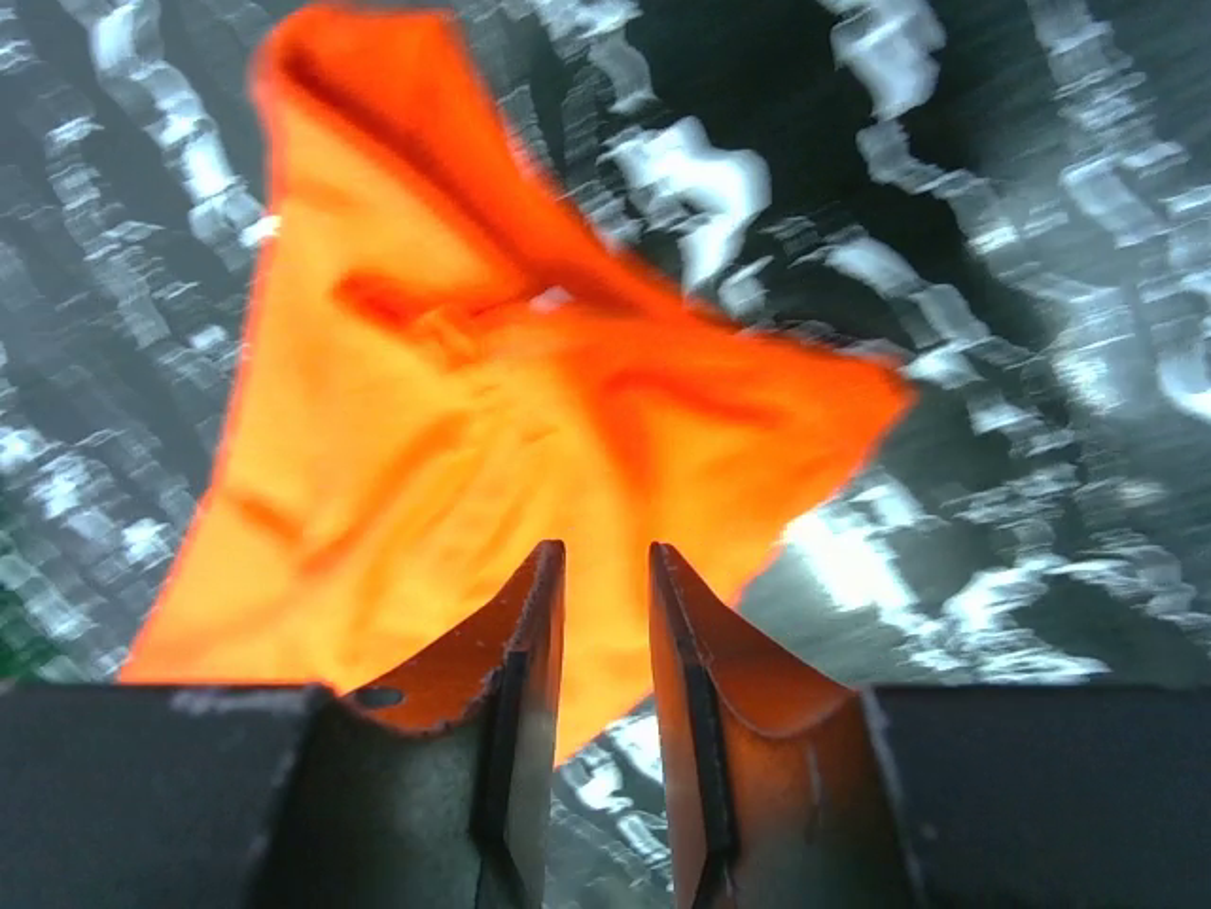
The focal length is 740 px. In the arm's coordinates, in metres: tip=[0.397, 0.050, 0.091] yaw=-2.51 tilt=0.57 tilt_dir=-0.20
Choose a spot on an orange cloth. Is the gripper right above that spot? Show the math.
Orange cloth: pixel (430, 421)
Going straight down, the gripper lands at: (708, 427)
Offset right in the image ≈ -0.090 m
Offset up in the image ≈ -0.010 m
Image right, in the arm's axes = (cos(yaw), sin(yaw)) = (cos(-2.51), sin(-2.51)) = (-0.807, -0.590)
Image up, in the arm's axes = (-sin(yaw), cos(yaw)) = (0.590, -0.807)
Move = offset right · image right + offset up · image up = -0.090 · (-0.807, -0.590) + (-0.010) · (0.590, -0.807) = (0.067, 0.061) m
New position = tip + move = (0.397, 0.050) + (0.067, 0.061) = (0.464, 0.111) m
Distance to move = √(0.067² + 0.061²) = 0.091 m
Lined up (within 0.02 m)? 0.091 ≥ 0.02, so no
